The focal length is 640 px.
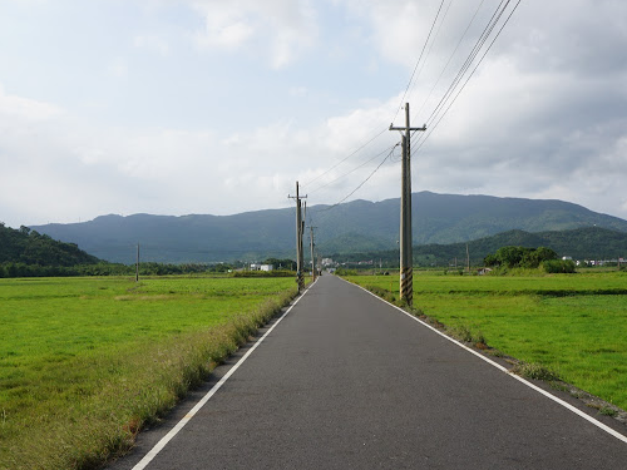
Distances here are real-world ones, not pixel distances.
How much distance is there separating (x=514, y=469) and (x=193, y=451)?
10.7ft

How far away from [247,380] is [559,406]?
17.3 feet

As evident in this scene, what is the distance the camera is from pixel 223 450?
22.2 ft

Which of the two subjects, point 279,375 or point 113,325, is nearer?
point 279,375

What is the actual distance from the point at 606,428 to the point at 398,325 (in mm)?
13810

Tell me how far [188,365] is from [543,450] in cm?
659

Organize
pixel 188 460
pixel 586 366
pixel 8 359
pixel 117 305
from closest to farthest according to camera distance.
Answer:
pixel 188 460 < pixel 586 366 < pixel 8 359 < pixel 117 305

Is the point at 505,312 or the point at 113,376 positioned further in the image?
the point at 505,312

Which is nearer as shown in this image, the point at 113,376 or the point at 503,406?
the point at 503,406

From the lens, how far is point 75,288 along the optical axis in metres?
70.2

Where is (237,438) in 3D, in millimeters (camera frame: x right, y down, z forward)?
(-859, 2316, 7313)

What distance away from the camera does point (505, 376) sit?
445 inches

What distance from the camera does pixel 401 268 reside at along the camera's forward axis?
31766 mm

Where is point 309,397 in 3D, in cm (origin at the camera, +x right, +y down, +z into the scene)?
(-6, 245, 957)

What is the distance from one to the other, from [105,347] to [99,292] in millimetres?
44131

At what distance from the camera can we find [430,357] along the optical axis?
44.6 ft

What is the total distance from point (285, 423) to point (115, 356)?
35.4ft

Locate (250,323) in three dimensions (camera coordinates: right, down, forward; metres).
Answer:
(-2.04, 2.89, 20.76)

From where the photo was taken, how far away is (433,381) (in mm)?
10725

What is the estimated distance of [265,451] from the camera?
6.68 meters

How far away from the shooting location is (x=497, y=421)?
7.86m

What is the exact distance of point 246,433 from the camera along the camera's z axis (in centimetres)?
752

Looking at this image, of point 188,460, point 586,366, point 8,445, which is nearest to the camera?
point 188,460
